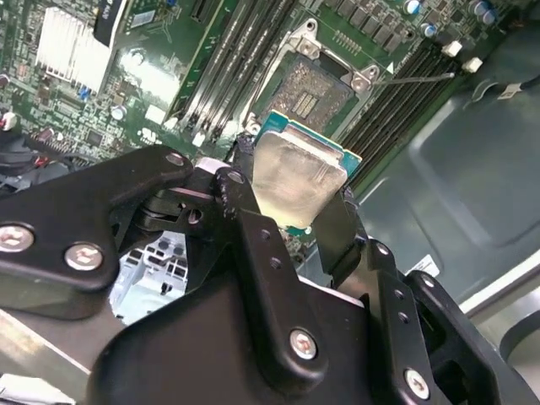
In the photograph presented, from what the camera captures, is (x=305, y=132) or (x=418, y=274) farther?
(x=305, y=132)

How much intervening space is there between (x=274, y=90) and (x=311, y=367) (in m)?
0.22

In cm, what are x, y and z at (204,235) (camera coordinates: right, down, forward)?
(-2.1, 1.1, 10.8)

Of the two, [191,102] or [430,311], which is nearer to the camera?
[430,311]

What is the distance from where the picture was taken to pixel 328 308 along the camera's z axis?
0.277 feet

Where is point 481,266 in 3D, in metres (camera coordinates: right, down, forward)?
(0.110, 0.034, 0.171)

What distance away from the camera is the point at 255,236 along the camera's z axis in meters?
0.08

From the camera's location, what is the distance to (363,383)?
6.9 centimetres

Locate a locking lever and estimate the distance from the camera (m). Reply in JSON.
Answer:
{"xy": [413, 78], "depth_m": 0.242}

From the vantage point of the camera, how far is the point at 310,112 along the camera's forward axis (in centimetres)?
25.5

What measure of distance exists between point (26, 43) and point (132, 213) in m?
0.23

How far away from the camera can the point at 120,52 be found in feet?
0.77

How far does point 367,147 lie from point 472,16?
0.362 ft

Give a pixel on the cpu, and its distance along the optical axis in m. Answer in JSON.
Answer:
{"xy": [297, 173], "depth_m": 0.144}

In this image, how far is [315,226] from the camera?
0.15 metres

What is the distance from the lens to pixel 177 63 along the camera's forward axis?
9.46 inches

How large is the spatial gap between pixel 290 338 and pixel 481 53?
0.26m

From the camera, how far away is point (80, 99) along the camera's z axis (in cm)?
25.4

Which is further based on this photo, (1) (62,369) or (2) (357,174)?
(2) (357,174)
